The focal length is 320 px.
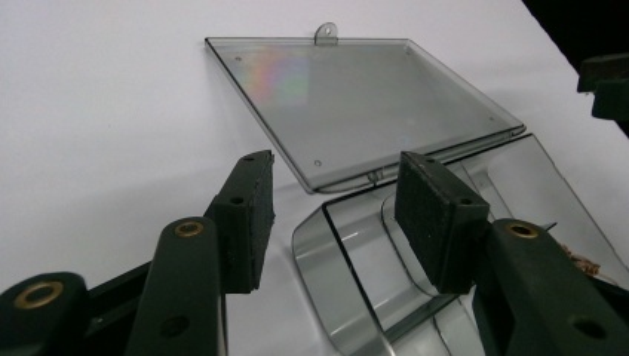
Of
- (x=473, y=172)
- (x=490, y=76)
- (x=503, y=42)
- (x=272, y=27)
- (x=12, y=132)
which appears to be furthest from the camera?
(x=503, y=42)

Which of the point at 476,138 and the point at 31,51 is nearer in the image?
the point at 31,51

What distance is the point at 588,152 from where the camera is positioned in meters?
0.351

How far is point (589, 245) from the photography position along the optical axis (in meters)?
0.204

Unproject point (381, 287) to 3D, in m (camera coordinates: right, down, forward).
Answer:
(0.036, 0.057, 0.170)

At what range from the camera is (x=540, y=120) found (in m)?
0.335

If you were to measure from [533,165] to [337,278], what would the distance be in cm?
17.7

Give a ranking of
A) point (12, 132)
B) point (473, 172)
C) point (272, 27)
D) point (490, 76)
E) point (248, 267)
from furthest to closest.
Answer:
point (490, 76) → point (473, 172) → point (272, 27) → point (12, 132) → point (248, 267)

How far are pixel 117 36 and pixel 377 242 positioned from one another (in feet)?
0.586

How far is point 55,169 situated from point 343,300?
0.129m

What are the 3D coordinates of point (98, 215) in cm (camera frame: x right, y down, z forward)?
(-8.8, 1.5, 13.1)

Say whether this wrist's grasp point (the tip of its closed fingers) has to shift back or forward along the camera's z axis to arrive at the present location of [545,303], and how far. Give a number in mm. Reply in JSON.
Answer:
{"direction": "back", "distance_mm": 62}

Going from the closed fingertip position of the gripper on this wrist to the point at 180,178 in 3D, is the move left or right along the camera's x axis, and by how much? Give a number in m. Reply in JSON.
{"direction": "left", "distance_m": 0.068}

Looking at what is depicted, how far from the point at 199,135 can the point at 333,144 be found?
2.69 inches

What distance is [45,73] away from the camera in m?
0.145

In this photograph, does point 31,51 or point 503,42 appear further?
point 503,42

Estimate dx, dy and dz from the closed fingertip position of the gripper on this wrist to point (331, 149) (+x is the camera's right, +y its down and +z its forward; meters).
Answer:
(0.003, -0.009, 0.047)

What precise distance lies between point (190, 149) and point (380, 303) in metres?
0.124

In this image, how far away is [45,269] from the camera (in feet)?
0.382

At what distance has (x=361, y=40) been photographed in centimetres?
25.8

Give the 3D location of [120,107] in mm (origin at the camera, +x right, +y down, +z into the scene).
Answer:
(-93, -34, 154)

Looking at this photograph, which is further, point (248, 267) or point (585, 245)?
point (585, 245)

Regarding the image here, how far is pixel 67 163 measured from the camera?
0.134 meters

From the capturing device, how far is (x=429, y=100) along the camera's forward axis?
0.725 feet

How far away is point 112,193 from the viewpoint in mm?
136

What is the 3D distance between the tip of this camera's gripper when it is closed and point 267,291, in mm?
73

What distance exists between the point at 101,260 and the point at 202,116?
0.082 m
